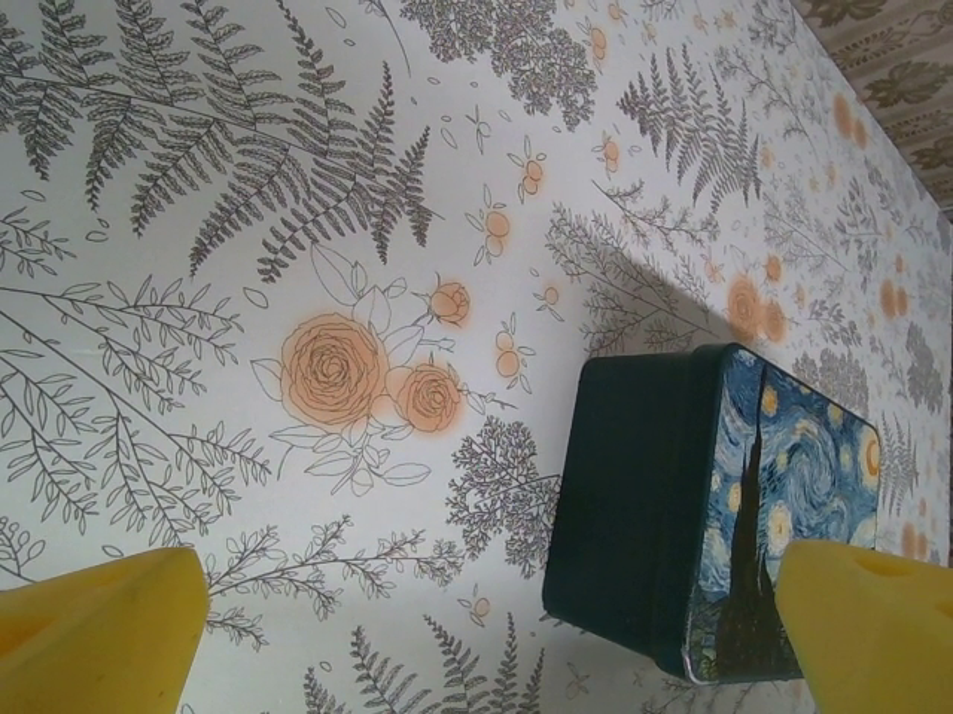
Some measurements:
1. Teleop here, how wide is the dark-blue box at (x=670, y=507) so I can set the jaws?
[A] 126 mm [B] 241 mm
A
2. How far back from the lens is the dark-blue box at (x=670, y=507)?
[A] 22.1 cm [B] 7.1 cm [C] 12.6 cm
A
